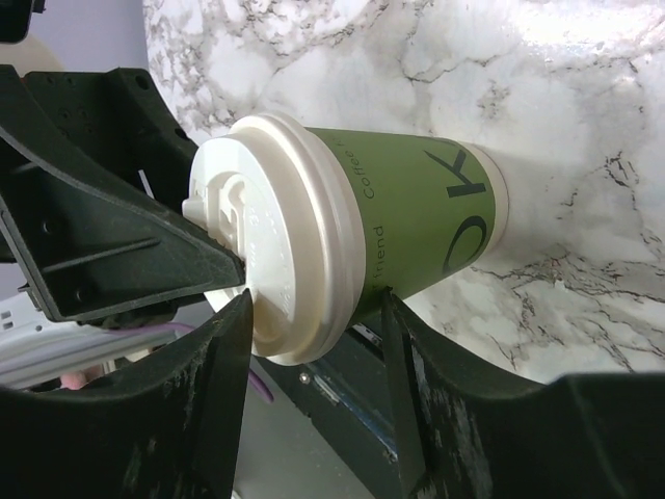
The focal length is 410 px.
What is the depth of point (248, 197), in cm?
13.3
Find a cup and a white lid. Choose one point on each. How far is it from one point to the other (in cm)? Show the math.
Cup: pixel (334, 215), depth ~ 11.9 cm
White lid: pixel (271, 192), depth ~ 11.8 cm
Difference across the image ~ 1.9 cm
Depth difference = 11.9 - 11.8 = 0.1 cm
Total distance = sqrt(difference across the image**2 + depth difference**2) = sqrt(1.9**2 + 0.1**2) = 1.9 cm
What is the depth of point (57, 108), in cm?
17.8
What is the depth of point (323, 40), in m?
0.268
